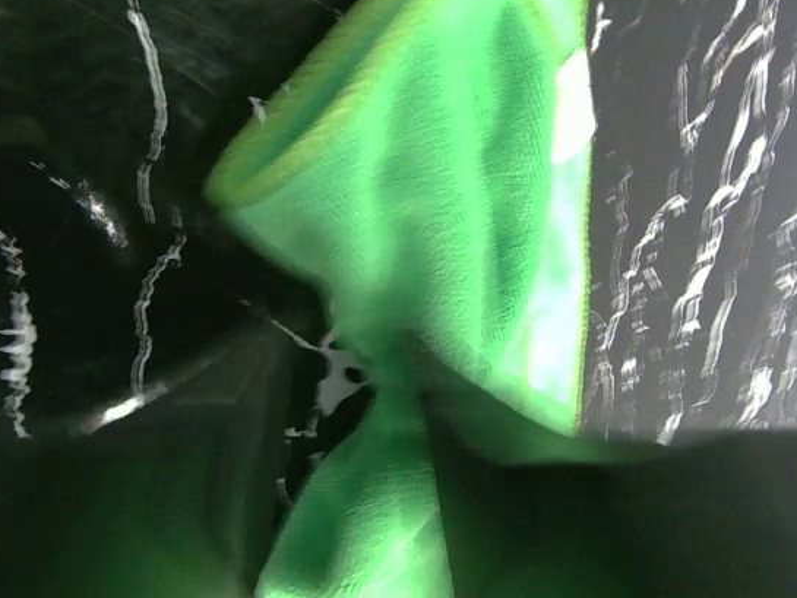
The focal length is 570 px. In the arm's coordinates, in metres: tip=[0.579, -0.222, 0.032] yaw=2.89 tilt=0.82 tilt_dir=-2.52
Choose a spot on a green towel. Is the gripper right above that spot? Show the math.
Green towel: at (410, 177)
Where the gripper would land: (306, 309)
Gap right in the picture ≈ 0.007 m
Gap up in the picture ≈ 0.040 m
Picture right, in the arm's axes = (cos(yaw), sin(yaw)) = (cos(2.89), sin(2.89)) = (-0.969, 0.249)
Picture up, in the arm's axes = (-sin(yaw), cos(yaw)) = (-0.249, -0.969)
Move = gap right × picture right + gap up × picture up = 0.007 × (-0.969, 0.249) + 0.040 × (-0.249, -0.969) = (-0.017, -0.037) m
New position = tip + move = (0.579, -0.222) + (-0.017, -0.037) = (0.562, -0.259) m
Length of the move = √((-0.017)² + (-0.037)²) = 0.041 m
Lined up (within 0.02 m)? 0.041 ≥ 0.02, so no
